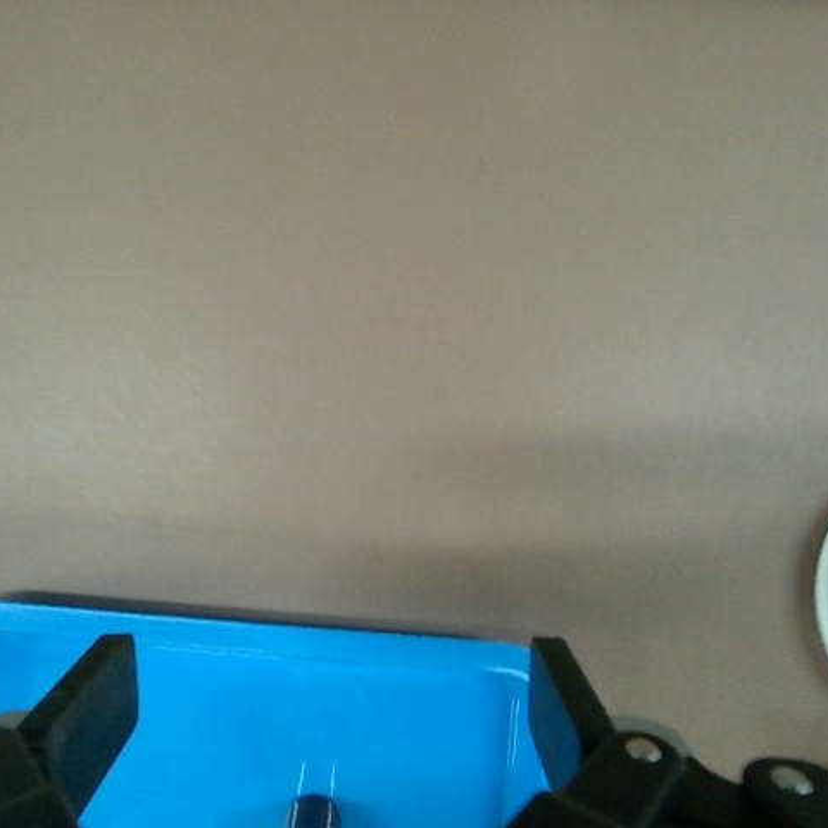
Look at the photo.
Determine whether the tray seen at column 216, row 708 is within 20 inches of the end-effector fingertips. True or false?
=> true
